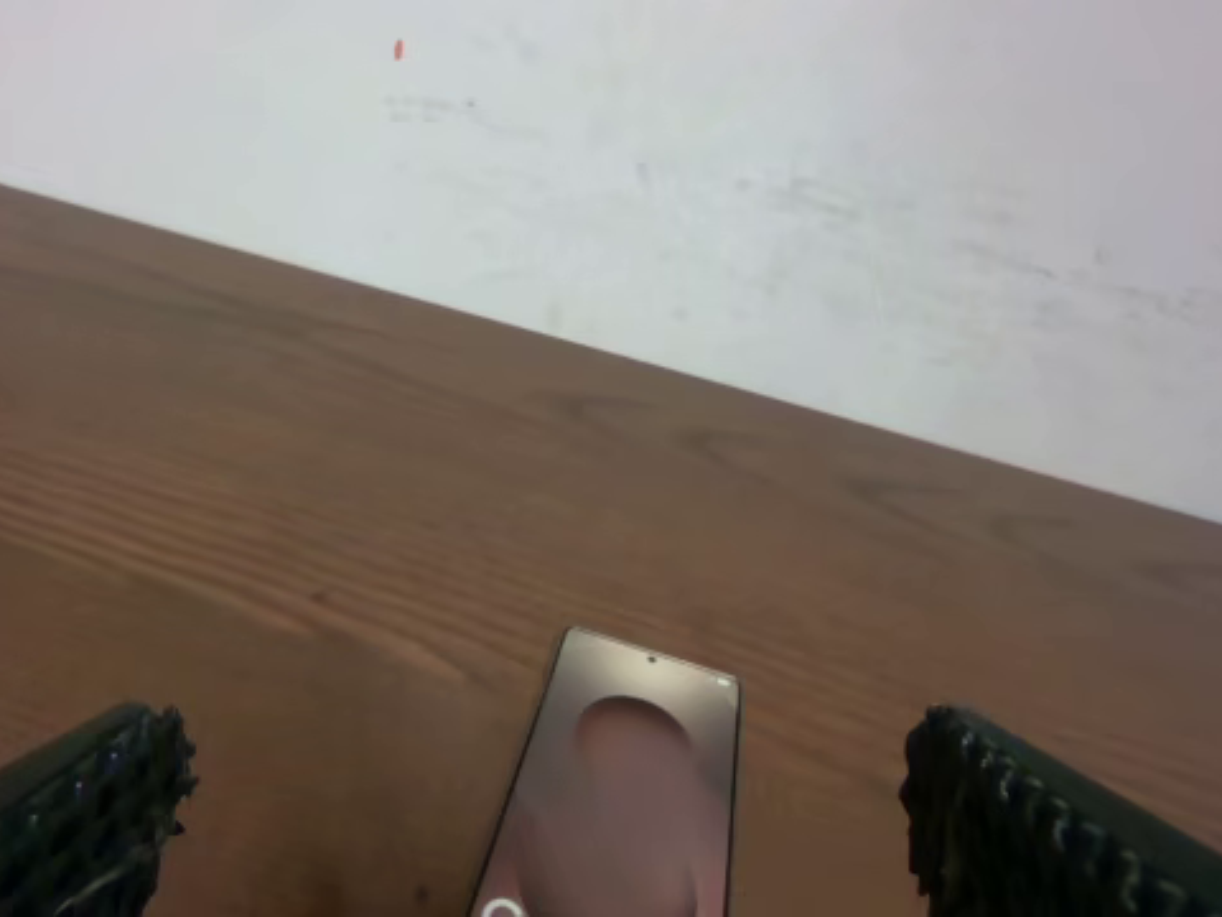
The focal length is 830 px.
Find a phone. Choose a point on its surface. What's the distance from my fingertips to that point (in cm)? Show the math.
Where the fingertips would meet: at (540, 752), depth ≈ 9.5 cm
Phone: at (612, 836), depth ≈ 27.3 cm
Ahead = object depth - fingertip depth = 27.3 - 9.5 = 17.8 cm
Right of the fingertips ≈ 2.2 cm
Down from the fingertips ≈ 9.1 cm
Total distance = √(ahead² + right² + down²) = √(17.8² + 2.2² + 9.1²) = 20.1 cm
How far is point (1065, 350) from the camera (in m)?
0.571
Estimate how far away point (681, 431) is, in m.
0.538
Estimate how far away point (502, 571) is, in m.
0.382
